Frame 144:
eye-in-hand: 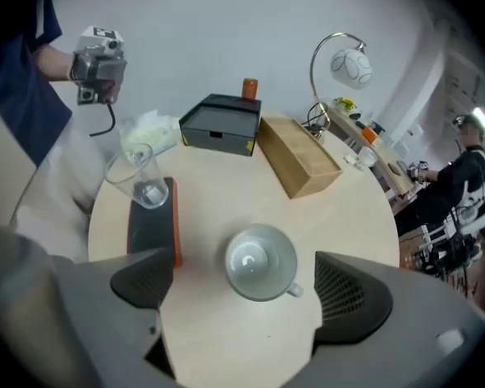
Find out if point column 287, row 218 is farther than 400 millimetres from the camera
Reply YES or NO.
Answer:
NO.
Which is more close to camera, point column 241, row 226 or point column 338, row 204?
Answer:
Point column 241, row 226.
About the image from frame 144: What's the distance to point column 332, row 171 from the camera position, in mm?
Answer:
Approximately 253 millimetres.
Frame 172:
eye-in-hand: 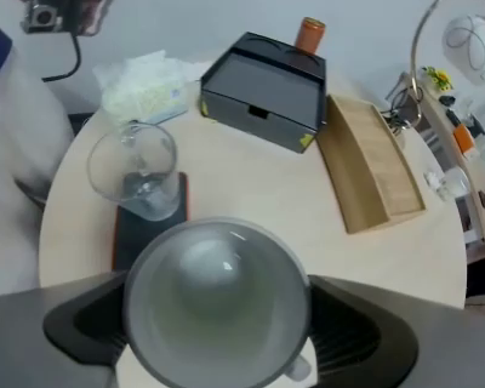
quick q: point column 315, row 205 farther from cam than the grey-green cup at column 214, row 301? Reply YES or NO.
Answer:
YES.
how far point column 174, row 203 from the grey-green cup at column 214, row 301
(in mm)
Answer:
Approximately 137 millimetres.
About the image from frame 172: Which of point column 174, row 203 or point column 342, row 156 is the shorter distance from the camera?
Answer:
Point column 174, row 203.
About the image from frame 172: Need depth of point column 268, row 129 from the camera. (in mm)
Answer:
Approximately 290 millimetres.
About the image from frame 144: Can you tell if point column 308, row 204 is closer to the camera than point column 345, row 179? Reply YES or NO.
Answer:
YES.
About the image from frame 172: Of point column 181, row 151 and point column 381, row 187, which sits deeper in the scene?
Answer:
Point column 181, row 151.
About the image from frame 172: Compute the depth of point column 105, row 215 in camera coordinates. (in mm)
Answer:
Approximately 214 millimetres.
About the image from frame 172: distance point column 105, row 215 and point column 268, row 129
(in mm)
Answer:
Approximately 281 millimetres.
